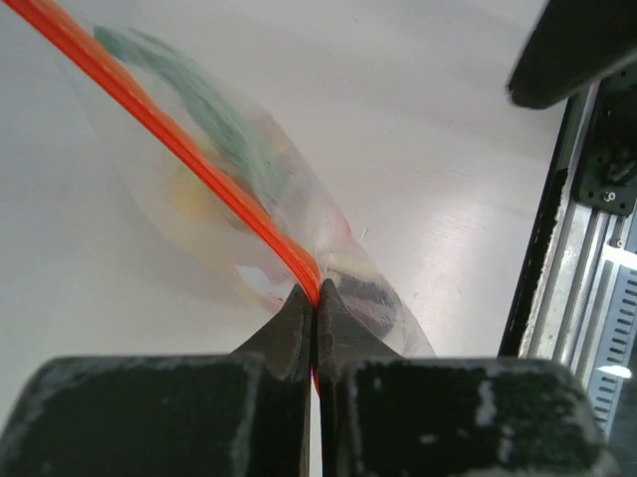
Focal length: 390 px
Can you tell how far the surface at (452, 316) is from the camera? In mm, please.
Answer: 408 millimeters
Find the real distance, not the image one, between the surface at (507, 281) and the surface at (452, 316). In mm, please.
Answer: 72 millimeters
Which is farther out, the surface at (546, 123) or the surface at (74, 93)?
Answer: the surface at (546, 123)
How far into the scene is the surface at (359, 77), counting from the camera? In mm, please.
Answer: 399 millimeters
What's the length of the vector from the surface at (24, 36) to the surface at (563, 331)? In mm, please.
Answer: 624 millimeters
